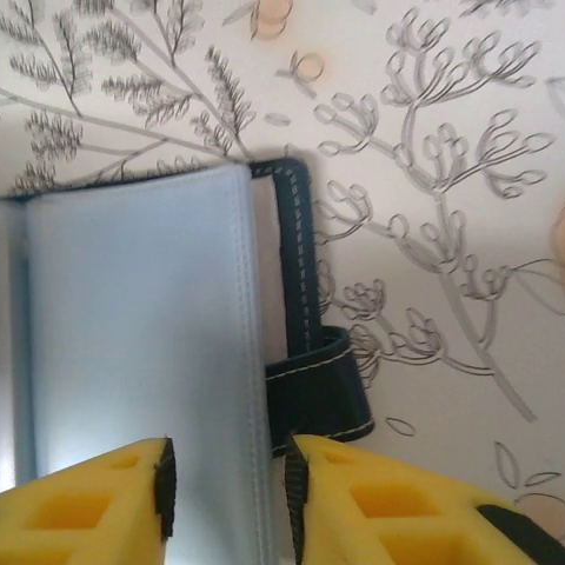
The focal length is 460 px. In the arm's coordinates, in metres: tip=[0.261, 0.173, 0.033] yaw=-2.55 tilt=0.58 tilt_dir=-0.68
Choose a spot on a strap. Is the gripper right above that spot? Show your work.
Strap: at (314, 387)
Where the gripper would land: (238, 447)
Error right in the picture ≈ 0.017 m
Error up in the picture ≈ 0.014 m
Picture right, in the arm's axes = (cos(yaw), sin(yaw)) = (cos(-2.55), sin(-2.55)) = (-0.830, -0.558)
Picture up, in the arm's axes = (-sin(yaw), cos(yaw)) = (0.558, -0.830)
Move = error right × picture right + error up × picture up = 0.017 × (-0.830, -0.558) + 0.014 × (0.558, -0.830) = (-0.006, -0.021) m
Goal = tip + move = (0.261, 0.173) + (-0.006, -0.021) = (0.255, 0.152) m
Length of the move = √((-0.006)² + (-0.021)²) = 0.022 m
Lined up (within 0.02 m)? 0.022 ≥ 0.02, so no
